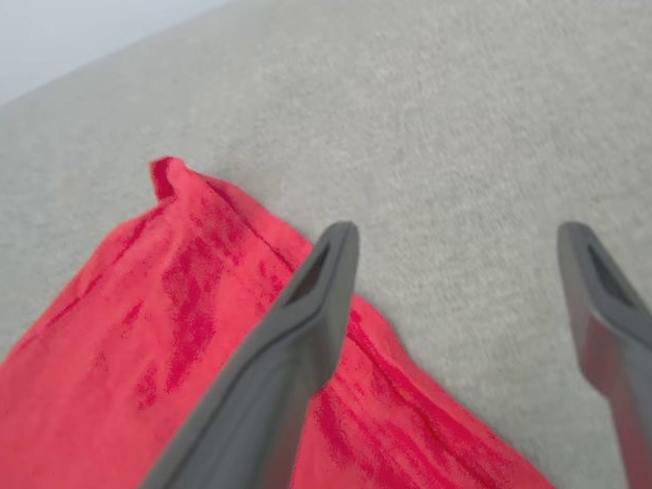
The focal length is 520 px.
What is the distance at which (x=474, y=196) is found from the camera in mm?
194

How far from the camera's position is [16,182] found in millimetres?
388

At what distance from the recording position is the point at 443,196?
0.660 feet

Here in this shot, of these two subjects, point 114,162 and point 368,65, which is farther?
point 114,162

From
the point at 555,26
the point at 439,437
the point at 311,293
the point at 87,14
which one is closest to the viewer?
the point at 311,293

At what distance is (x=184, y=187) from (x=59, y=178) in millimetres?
140

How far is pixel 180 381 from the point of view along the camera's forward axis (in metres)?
0.215

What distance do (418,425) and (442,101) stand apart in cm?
14.4

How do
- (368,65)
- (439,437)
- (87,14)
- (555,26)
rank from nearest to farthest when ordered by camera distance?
(439,437)
(555,26)
(368,65)
(87,14)

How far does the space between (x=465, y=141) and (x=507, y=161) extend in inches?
0.91

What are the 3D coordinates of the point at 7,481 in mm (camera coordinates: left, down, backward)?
(121, 92, -234)

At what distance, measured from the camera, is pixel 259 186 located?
0.258m

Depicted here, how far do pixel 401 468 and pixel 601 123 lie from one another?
0.146 meters

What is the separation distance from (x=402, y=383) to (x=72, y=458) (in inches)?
5.28

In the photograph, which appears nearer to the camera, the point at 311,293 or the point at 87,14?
the point at 311,293

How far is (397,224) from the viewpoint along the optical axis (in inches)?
8.09

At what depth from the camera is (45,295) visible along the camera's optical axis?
0.290 meters

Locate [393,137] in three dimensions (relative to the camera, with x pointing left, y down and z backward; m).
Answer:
(-0.031, -0.049, -0.232)

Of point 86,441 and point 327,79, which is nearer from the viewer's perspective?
point 86,441

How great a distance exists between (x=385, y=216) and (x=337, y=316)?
0.406 feet

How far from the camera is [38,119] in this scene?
45.2 cm

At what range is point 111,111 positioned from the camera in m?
0.391

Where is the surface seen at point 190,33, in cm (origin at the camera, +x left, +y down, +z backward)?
(10.4, -16.6, -42.5)
